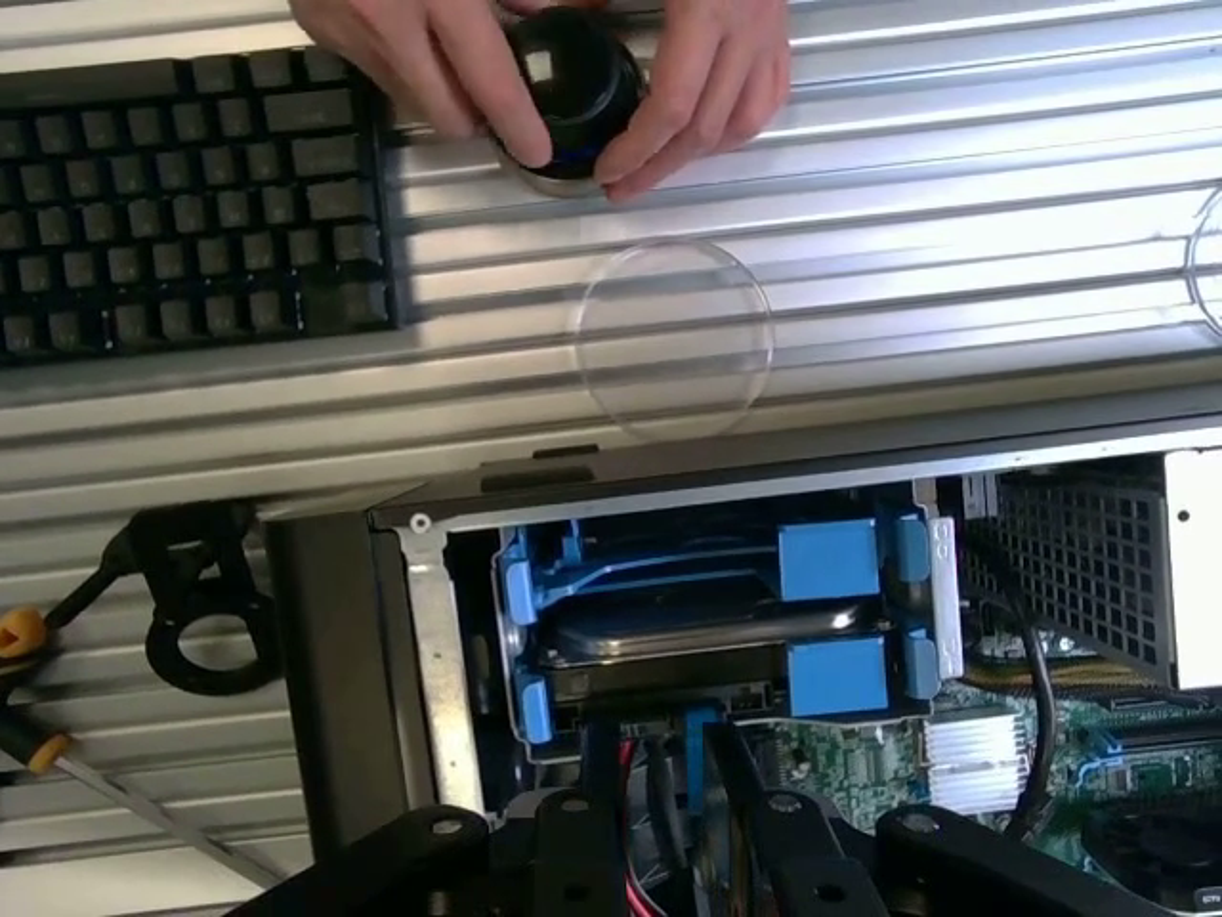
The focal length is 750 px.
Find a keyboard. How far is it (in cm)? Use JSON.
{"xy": [193, 205], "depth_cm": 31.5}
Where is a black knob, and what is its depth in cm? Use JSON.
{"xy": [583, 77], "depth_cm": 29.5}
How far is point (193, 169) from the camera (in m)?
0.316
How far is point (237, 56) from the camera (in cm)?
31.6
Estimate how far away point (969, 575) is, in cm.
30.9
